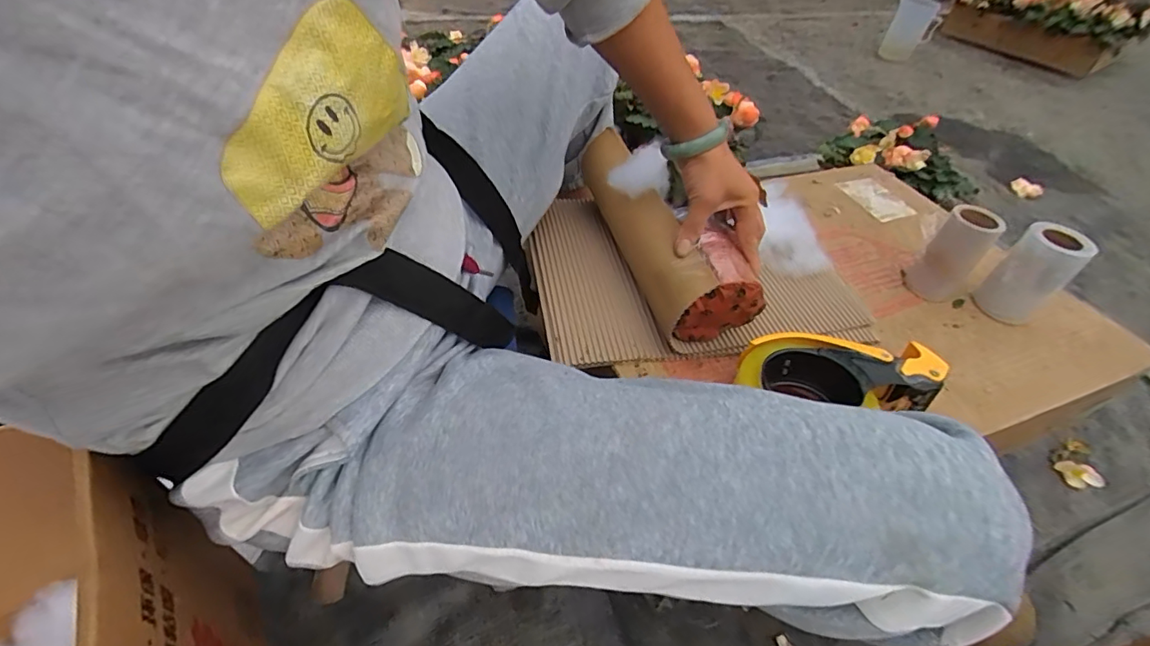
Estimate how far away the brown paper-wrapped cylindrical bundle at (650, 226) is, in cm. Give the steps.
Endpoints: (611, 128), (717, 337)
Physical span ≈ 24.6 cm
Apparent span = √((717 - 611)² + (337 - 128)²) = 234 px
Focal length ≈ 510 px
Depth = focal length × physical span / apparent span = 510 × 24.6 / 234 = 53.6 cm
